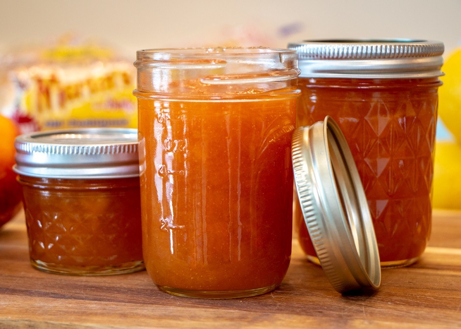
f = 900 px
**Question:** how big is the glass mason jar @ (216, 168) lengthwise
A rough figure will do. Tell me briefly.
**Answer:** About 10 cm, I think.

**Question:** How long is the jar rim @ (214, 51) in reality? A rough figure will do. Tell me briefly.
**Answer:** Around 7 cm, longest side.

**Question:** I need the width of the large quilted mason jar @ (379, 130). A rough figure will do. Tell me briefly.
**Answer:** Just about 6 cm.

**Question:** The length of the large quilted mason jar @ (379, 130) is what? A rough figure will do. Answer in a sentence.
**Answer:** It's 10 cm long.

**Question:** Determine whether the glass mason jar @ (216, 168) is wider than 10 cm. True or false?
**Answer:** False

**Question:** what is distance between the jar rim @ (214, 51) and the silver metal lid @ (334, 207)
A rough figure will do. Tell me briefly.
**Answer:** 9 cm or so.

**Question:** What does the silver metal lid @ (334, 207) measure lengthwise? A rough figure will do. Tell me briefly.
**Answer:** Approximately 7 cm.

